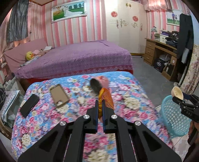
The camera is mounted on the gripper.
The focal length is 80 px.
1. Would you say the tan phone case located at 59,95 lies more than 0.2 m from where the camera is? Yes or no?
Yes.
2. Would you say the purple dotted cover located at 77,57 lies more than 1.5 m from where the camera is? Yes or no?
No.
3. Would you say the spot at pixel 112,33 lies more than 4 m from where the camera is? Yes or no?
No.
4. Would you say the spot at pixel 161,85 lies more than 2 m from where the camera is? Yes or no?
No.
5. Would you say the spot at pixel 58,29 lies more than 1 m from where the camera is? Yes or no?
Yes.
